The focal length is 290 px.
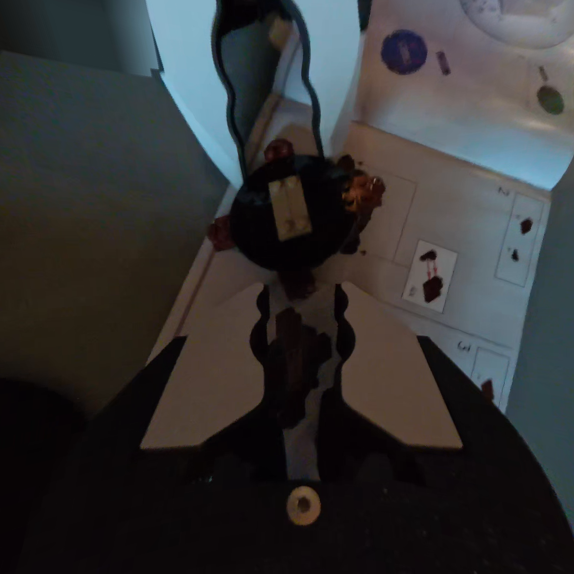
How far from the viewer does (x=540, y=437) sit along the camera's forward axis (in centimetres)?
13.1

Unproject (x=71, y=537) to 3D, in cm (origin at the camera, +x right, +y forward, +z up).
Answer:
(-3.6, 4.8, -4.3)

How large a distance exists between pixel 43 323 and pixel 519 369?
0.242 meters

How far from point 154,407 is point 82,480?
0.060 feet

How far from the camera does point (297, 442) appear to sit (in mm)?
132

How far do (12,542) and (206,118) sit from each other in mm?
187

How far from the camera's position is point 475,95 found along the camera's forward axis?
0.173 m

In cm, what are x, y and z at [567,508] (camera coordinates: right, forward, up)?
(13.6, 12.2, -10.8)

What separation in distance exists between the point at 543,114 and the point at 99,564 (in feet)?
0.856

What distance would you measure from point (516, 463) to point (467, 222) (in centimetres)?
14.1

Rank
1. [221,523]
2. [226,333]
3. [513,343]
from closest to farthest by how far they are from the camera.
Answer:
[221,523] < [226,333] < [513,343]

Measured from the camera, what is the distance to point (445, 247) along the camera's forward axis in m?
0.157

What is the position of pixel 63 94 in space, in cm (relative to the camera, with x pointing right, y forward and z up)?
(-12.6, 18.2, 10.8)

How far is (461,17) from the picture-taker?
0.197 m

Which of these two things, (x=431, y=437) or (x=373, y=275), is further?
(x=373, y=275)

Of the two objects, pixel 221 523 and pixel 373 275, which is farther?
pixel 373 275

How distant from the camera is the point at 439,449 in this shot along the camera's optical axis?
0.057m

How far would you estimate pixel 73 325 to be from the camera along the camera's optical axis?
0.486 ft

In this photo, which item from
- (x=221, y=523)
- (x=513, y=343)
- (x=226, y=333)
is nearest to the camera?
(x=221, y=523)

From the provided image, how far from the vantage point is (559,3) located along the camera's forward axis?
7.91 inches

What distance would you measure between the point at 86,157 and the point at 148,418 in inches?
6.47

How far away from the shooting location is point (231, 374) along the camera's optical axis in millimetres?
79
